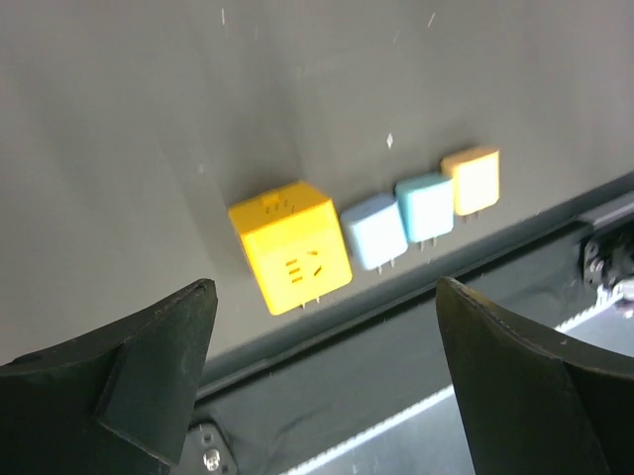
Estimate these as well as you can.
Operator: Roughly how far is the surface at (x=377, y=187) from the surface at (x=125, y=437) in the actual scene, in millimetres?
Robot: 257 mm
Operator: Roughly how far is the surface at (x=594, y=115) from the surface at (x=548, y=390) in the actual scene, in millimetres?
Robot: 395 mm
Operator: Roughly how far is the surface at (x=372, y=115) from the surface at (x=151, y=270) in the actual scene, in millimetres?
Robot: 195 mm
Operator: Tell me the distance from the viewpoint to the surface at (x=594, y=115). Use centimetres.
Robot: Around 36.8 cm.
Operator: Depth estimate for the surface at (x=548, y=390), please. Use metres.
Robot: 0.074 m, roughly.
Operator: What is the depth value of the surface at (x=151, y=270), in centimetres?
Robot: Looks like 26.7 cm.
